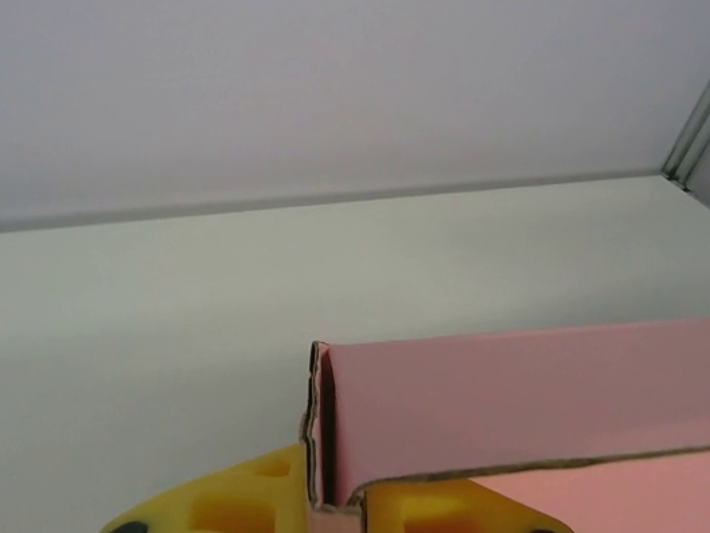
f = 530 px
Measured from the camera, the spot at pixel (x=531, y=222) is 0.572 metres away.
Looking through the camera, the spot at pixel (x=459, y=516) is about 0.068 metres away.
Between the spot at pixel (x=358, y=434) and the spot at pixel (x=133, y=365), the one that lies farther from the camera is the spot at pixel (x=133, y=365).
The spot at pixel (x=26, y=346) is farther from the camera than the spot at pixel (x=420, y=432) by 0.278 metres.
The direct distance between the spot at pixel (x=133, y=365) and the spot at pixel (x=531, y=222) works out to 0.420 metres.
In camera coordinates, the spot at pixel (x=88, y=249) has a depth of 0.449 metres.
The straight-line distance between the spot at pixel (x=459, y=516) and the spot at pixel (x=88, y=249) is 0.455 metres.
